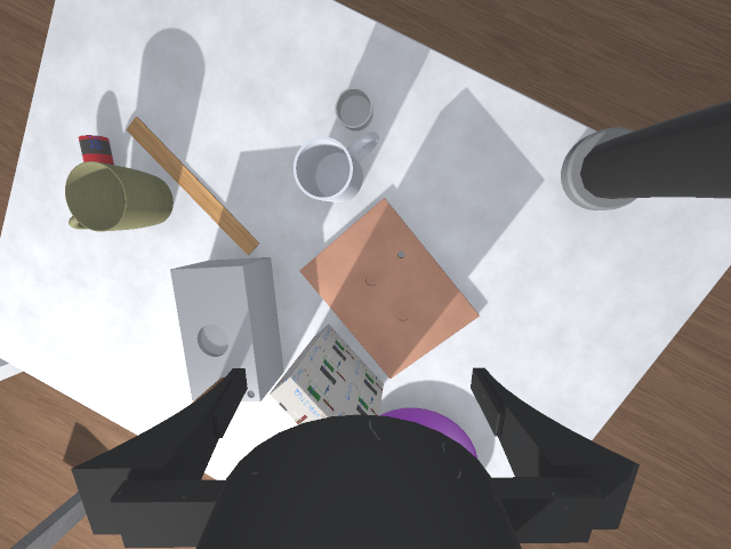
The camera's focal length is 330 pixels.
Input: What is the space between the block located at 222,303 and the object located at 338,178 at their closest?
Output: 11.2 centimetres
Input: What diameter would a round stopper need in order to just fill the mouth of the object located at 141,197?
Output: 7.8 centimetres
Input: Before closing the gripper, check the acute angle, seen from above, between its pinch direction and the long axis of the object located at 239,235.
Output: 46°
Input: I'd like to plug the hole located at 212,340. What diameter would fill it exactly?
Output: 4.2 centimetres
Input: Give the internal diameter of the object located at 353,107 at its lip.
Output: 4.1 centimetres
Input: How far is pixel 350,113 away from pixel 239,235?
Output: 21.9 centimetres
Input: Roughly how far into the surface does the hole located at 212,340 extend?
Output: 0.7 centimetres
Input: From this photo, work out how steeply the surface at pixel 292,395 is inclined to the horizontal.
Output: 0°
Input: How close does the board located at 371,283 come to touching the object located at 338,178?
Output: 2.7 centimetres
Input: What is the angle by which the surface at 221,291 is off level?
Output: 0°
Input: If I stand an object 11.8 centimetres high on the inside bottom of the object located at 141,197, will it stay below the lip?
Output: no
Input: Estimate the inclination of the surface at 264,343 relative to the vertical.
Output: 0°
